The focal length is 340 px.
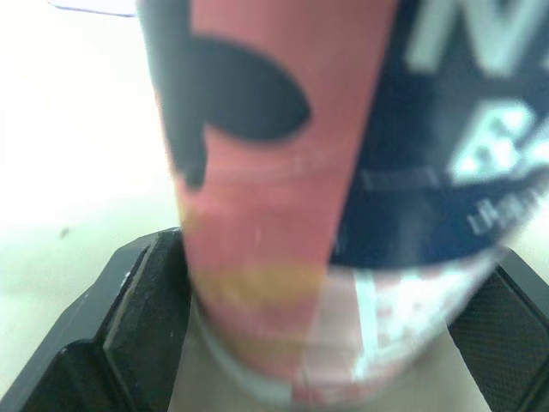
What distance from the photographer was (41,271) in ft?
0.336

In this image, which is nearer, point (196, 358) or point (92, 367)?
point (92, 367)

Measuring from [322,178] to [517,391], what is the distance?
2.21 inches

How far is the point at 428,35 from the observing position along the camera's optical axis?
5.1 centimetres

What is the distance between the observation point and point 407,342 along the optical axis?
0.067m

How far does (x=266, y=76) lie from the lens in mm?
54

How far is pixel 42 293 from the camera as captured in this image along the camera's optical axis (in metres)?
0.098

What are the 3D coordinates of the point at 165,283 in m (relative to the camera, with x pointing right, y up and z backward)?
(-0.023, -0.016, -0.069)

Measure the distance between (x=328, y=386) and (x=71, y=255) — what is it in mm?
88

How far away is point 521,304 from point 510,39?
0.046 meters

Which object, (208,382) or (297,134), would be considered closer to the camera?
(297,134)

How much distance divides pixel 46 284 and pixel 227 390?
0.212 feet

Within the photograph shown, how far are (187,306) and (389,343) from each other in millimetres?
46

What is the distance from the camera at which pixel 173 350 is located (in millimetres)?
71

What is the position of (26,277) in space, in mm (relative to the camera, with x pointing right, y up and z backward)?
(-76, -22, -101)

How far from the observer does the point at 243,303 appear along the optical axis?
0.063 meters

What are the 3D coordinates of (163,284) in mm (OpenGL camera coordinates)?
(-23, -16, -68)

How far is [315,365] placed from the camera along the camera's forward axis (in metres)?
0.065

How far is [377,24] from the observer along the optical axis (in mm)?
50
